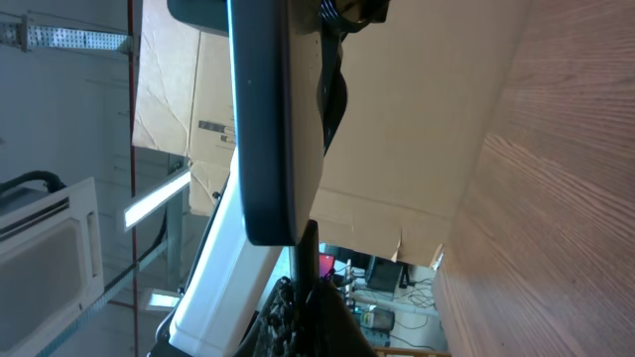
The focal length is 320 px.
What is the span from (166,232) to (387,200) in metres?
3.622

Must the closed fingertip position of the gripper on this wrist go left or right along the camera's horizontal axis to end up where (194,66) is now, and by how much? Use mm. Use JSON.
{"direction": "left", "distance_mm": 272}

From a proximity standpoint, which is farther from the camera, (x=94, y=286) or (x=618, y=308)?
(x=94, y=286)

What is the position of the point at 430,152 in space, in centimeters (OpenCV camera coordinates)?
(26.0, -5.6, 72.3)

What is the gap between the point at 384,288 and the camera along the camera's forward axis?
363.1 cm

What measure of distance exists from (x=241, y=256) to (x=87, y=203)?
2588mm

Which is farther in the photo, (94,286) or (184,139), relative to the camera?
(94,286)

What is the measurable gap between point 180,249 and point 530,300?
3966mm

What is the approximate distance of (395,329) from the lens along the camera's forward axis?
3.683m

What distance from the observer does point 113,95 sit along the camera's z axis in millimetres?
3074

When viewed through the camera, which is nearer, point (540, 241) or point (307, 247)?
point (307, 247)

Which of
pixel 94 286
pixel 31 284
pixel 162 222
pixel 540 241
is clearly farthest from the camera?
pixel 162 222

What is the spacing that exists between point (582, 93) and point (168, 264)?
4209mm

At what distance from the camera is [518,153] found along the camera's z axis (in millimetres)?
549

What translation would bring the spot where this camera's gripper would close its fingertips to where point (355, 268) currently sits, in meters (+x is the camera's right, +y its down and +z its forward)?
(0.456, 0.975, 3.469)

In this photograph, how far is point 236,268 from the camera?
0.234 metres

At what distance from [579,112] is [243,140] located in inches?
20.91

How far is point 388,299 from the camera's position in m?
3.642

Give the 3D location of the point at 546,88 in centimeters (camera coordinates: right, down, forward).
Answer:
(37.2, -14.2, 51.2)

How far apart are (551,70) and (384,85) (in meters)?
0.294

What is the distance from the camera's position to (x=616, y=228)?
0.334m

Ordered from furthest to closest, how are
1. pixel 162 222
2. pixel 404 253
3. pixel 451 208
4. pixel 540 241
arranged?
pixel 162 222 > pixel 404 253 > pixel 451 208 > pixel 540 241

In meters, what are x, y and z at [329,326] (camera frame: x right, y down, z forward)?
(0.003, 0.030, 0.064)

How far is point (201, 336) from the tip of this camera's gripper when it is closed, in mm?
199

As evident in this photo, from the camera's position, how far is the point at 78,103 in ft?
9.013

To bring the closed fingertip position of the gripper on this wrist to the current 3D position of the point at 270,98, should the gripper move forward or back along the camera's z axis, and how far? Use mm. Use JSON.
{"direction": "back", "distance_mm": 46}

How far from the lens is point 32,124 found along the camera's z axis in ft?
7.882
